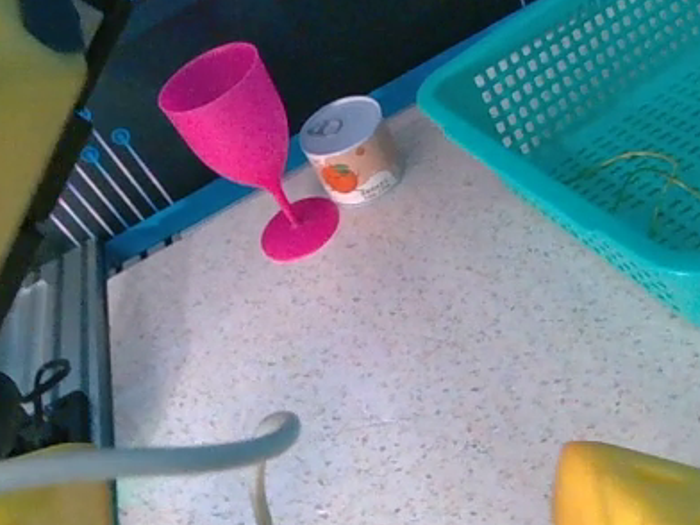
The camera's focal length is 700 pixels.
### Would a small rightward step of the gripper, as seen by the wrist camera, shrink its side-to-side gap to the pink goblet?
No

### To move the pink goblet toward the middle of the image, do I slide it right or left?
Right

